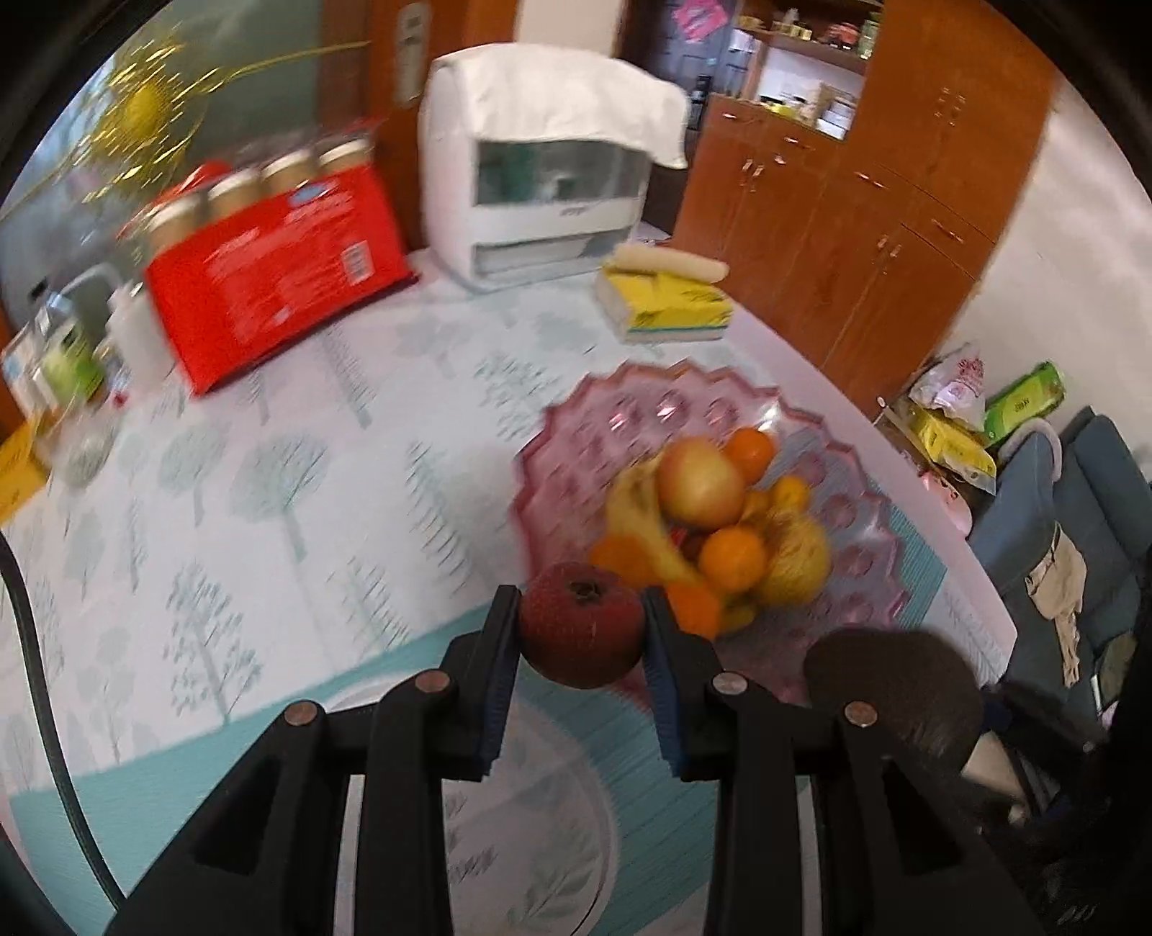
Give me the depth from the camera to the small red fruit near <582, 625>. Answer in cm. 10.0 cm
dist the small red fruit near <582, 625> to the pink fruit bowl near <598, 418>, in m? 0.225 m
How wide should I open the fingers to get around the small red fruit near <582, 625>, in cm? 3.1 cm
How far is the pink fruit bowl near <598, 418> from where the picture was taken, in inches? 12.2 in
